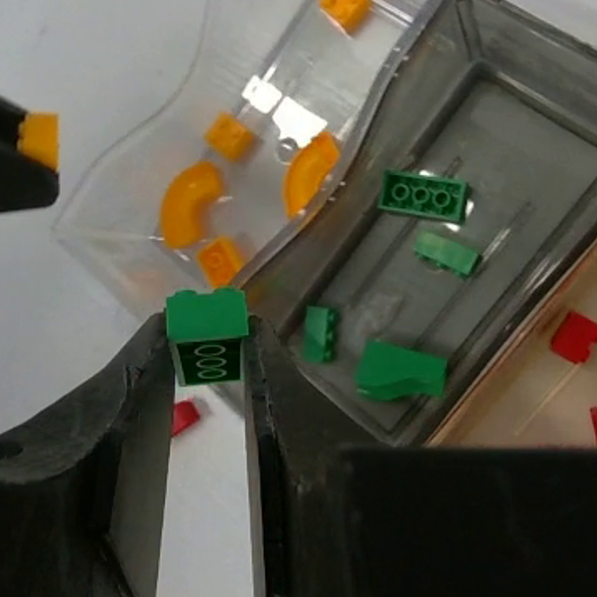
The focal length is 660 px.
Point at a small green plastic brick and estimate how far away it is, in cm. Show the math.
Location: (417, 195)
Edge pixels: (382, 189), (464, 202)
Size in the image = √((464 − 382)² + (202 − 189)²) = 83 px
True size ≈ 3.3 cm
Distance from the camera = focal length × true size / size in the image = 660 × 3.3 / 83 = 26.2 cm
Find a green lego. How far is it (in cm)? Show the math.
Location: (207, 326)
Edge pixels: (169, 339), (247, 333)
Size in the image = √((247 − 169)² + (339 − 333)²) = 78 px
True size ≈ 1.5 cm
Distance from the camera = focal length × true size / size in the image = 660 × 1.5 / 78 = 12.7 cm
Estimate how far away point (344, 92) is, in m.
0.284
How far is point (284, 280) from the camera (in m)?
0.291
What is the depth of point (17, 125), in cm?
19.3
